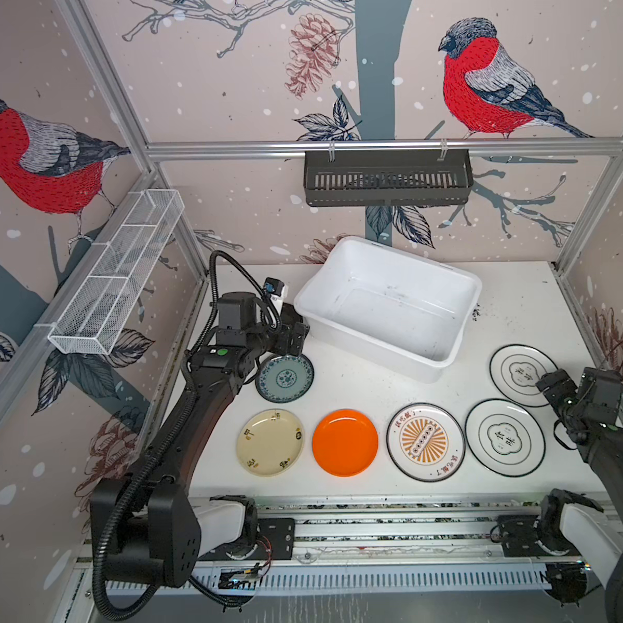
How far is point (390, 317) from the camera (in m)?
1.11
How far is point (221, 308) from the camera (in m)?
0.62
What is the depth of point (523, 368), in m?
0.99
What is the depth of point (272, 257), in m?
1.24
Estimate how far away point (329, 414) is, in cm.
91.5
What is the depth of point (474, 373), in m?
0.98
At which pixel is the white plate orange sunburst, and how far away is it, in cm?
(425, 439), 87.0 cm
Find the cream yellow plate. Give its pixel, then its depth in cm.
(271, 439), 87.6 cm
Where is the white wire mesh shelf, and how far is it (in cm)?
(128, 244), 85.4 cm
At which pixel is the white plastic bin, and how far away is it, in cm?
(403, 310), 112.8 cm
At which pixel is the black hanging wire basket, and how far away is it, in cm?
(371, 178), 107.1 cm
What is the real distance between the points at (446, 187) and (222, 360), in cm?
67.0
